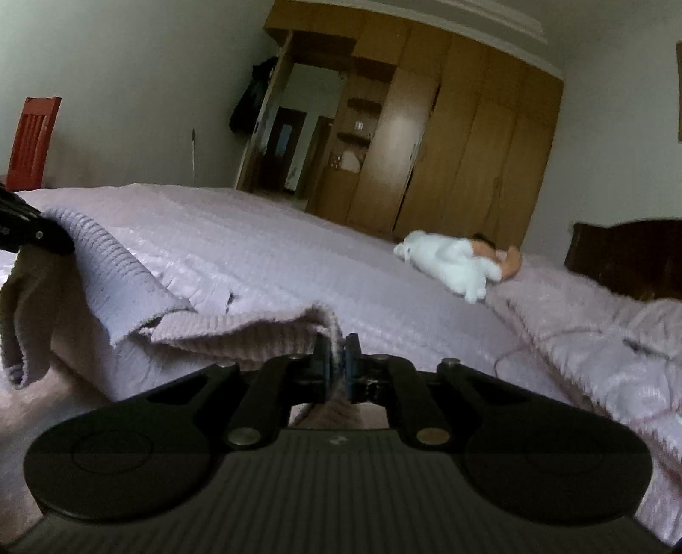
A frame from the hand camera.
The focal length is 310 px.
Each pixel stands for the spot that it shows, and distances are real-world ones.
### Distance, the point at (134,421) to the point at (574,169)?
3.01 metres

### From where this photo was taken, how far away is the point at (513,104)?
2.48 metres

### Is the point at (574,169) at a shallower depth than the point at (464,134)? Write 1 for yes and 0 for no.
1

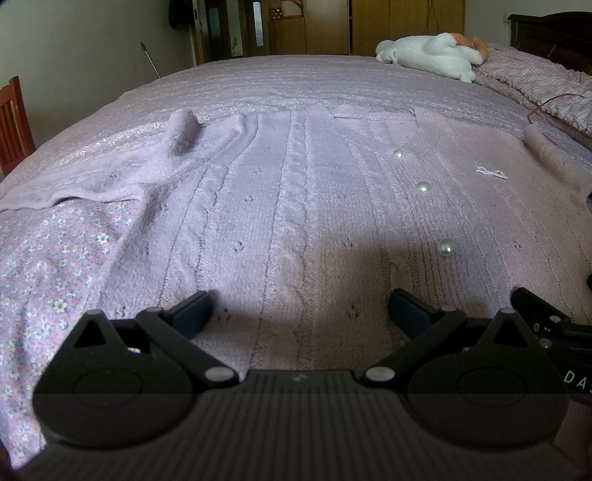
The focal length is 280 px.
### Distance, the point at (409,185) to the point at (334,50)?
2.78 metres

### From where this photo was taken, how far away is the point at (171,209)?
0.21 metres

### Is the point at (409,185) at a shallower depth than the point at (461,242)? Write 1 for yes and 0 for no.
0

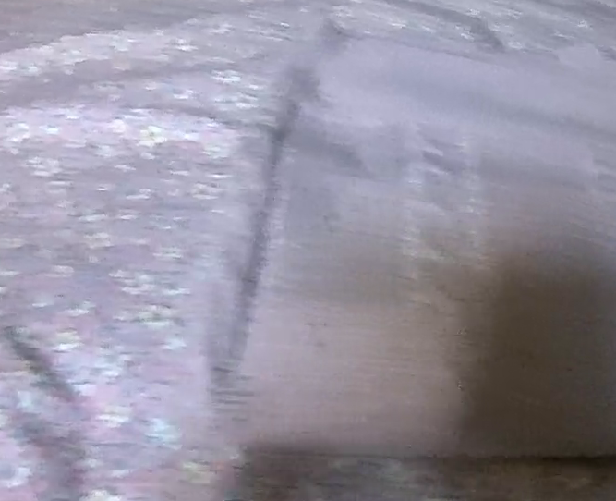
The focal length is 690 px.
### Distance, the point at (275,69) to the point at (39,189)?
0.13 metres

### From where this photo was taken, how far away is the point at (275,69)?
0.34 metres

### Is the point at (223,314) at a shallower depth than the point at (549,129)? Write 1 for yes and 0 for no.
1

